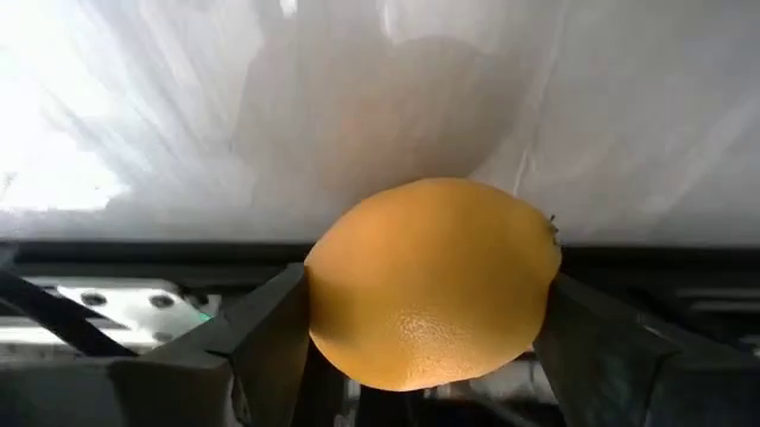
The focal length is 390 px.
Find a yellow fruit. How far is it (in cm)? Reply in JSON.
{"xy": [434, 262], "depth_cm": 8.6}
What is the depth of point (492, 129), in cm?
10.9
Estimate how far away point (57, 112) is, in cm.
10.7
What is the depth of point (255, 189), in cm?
13.4
